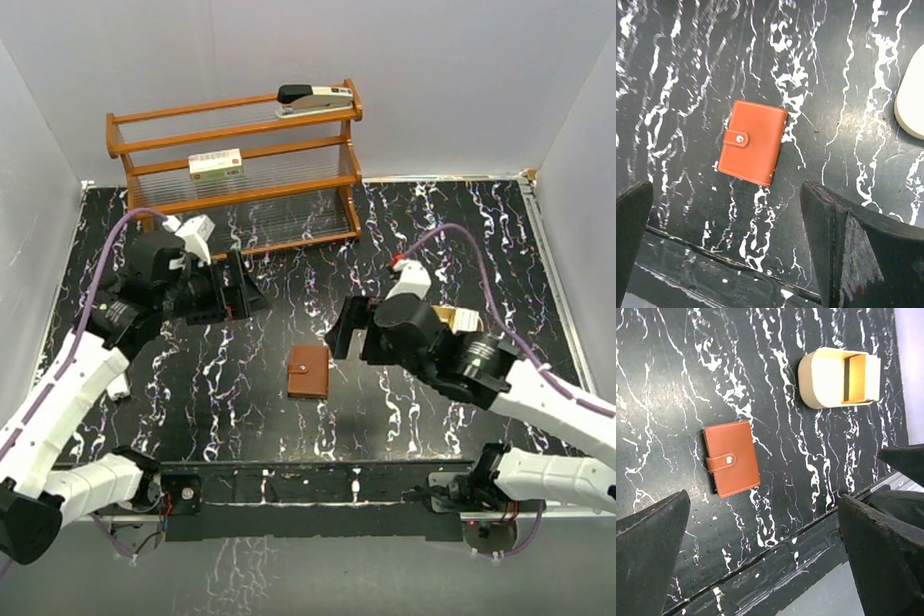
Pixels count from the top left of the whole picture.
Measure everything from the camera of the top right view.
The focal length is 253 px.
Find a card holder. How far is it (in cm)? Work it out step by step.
Location: (752, 143)
Endpoints: (744, 179), (760, 104)
Span in the image = sqrt((760 - 744)^2 + (179 - 104)^2) = 77 px
Actual span: about 10.4 cm
Distance from the camera = focal length * actual span / span in the image = 253 * 10.4 / 77 = 34.2 cm
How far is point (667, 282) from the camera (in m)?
0.418
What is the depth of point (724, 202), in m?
0.378
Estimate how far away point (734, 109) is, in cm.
35.5
